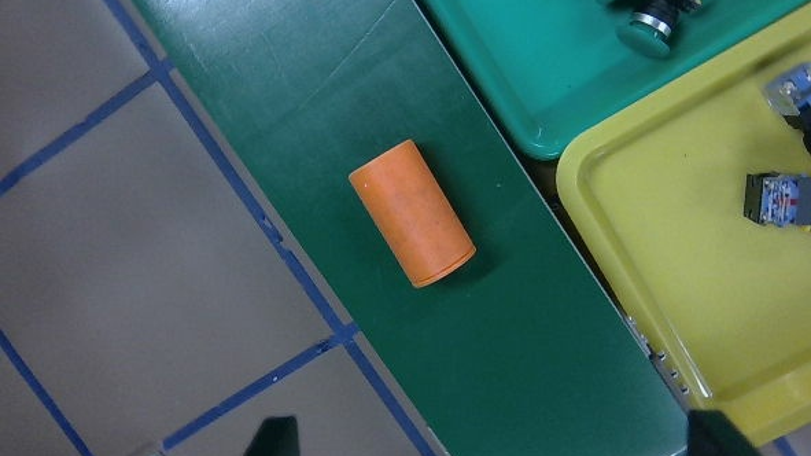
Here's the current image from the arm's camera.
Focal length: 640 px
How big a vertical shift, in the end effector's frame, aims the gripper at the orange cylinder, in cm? Go 3.5 cm up.
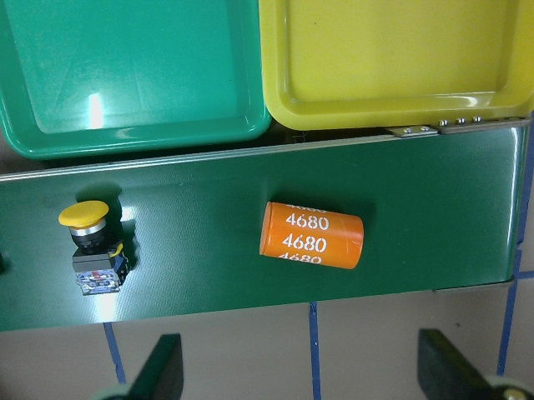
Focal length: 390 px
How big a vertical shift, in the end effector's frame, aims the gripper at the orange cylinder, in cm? Go 1.3 cm up.
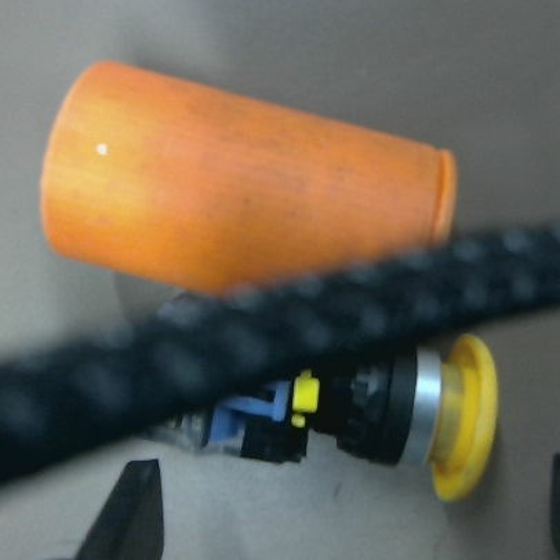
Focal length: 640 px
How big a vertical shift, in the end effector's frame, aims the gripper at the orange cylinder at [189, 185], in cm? Go 7.2 cm up.
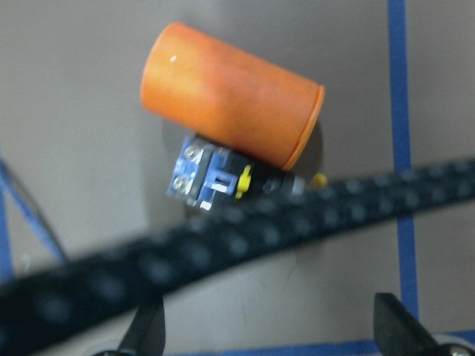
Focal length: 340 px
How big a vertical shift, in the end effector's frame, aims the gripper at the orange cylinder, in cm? Go 9.2 cm up.
